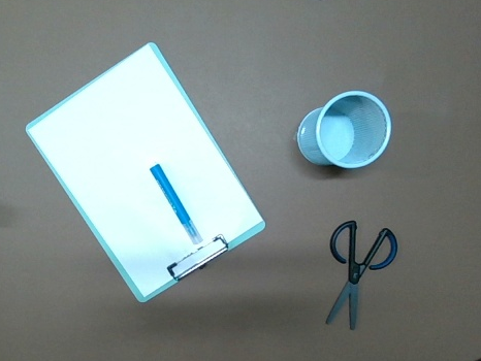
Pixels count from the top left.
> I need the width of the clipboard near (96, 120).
My estimate is 8.8 inches.
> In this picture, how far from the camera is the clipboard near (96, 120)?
Roughly 22.4 inches from the viewpoint.
